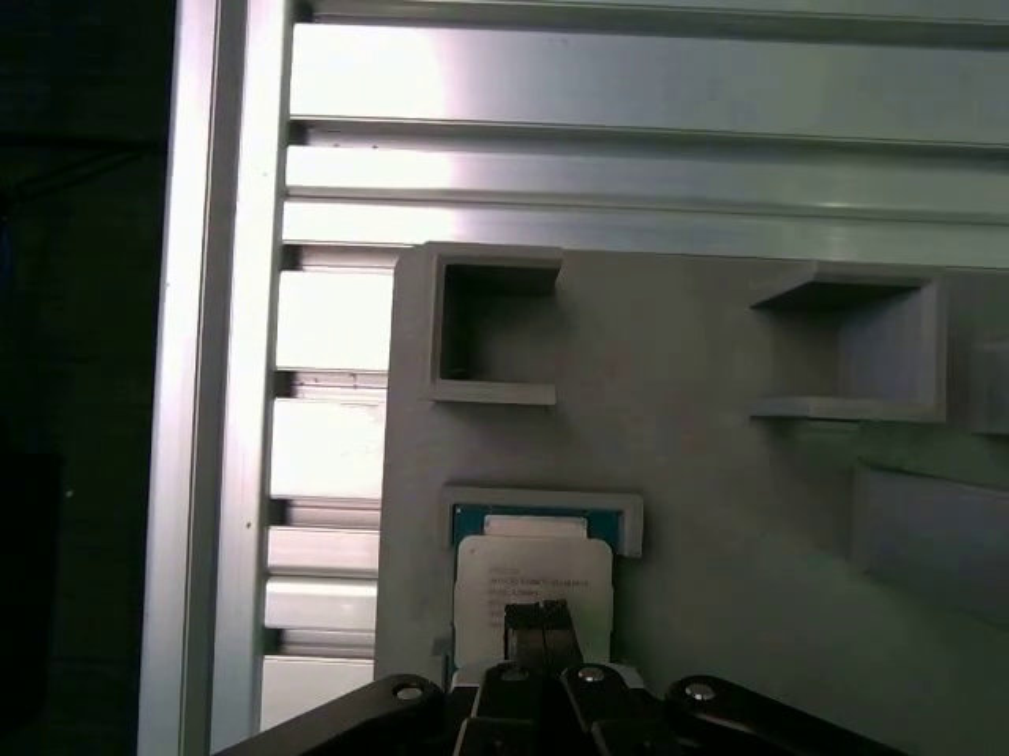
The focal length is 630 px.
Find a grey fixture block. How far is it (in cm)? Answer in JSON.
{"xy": [867, 323], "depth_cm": 17.2}
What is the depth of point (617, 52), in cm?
19.8
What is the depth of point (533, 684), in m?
0.11
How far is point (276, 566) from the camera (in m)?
0.20
